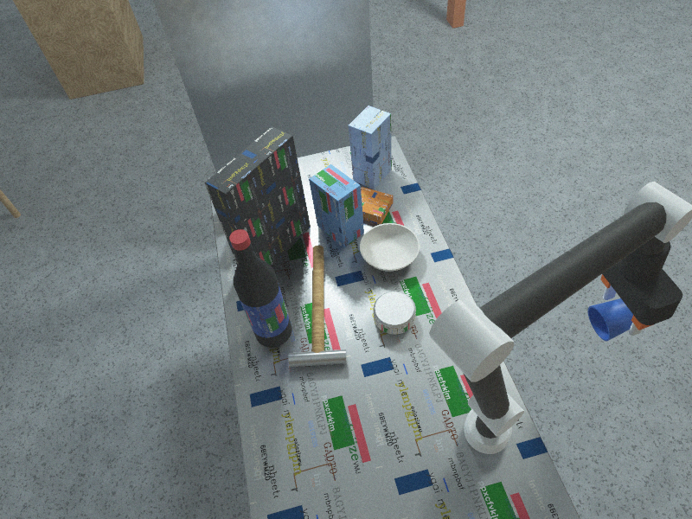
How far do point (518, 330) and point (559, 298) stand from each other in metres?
0.070

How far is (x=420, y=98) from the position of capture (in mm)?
2532

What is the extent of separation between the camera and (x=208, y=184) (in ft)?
3.186

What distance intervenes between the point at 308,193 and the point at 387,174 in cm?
20.7

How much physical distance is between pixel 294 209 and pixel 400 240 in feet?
0.807

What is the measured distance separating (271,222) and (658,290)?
711mm

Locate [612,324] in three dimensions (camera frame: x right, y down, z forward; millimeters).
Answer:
(463, 113, 922)

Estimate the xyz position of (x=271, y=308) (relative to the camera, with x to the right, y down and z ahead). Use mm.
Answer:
(-136, 89, 964)

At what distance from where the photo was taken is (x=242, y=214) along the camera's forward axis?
1019 mm

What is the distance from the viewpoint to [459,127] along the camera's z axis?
238.0 cm

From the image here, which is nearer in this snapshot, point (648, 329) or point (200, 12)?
point (200, 12)

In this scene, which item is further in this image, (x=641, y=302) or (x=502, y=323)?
(x=641, y=302)

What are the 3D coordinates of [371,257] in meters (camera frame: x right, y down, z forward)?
(0.056, -0.005, 1.176)

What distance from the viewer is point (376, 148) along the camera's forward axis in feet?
4.027

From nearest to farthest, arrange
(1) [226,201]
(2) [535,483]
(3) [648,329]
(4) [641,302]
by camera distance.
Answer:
(4) [641,302], (2) [535,483], (1) [226,201], (3) [648,329]

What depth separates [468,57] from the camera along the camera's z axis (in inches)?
106.53

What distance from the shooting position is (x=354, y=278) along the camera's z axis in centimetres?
115.3

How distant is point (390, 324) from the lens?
3.402 feet

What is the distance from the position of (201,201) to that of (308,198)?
1.049 meters

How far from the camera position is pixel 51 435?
1645 mm

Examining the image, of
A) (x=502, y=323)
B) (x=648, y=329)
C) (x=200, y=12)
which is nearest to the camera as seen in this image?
(x=502, y=323)

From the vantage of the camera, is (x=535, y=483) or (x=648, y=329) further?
(x=648, y=329)

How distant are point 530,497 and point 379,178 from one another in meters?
0.769
